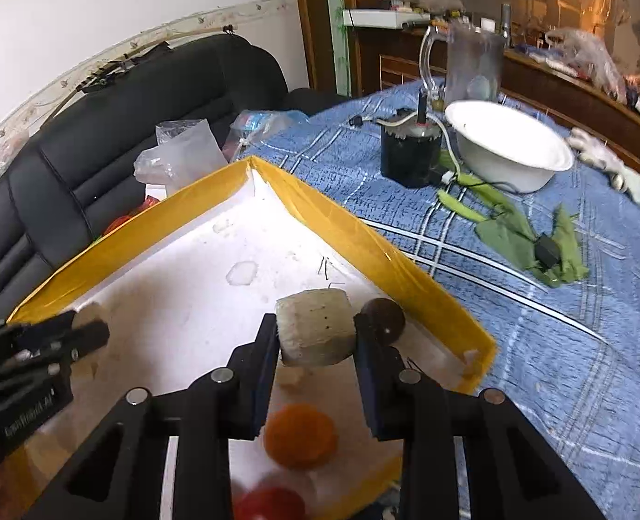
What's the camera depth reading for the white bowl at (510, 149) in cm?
26.3 centimeters
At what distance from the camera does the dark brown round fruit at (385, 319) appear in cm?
15.4 centimeters
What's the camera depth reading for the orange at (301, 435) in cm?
11.1 centimeters
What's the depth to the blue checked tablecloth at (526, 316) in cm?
14.7 centimeters
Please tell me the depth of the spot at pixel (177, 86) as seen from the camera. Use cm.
72.0 centimeters
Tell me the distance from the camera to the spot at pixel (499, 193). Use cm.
21.0 centimeters
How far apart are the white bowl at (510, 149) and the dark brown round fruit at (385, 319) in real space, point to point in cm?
27.1 centimeters
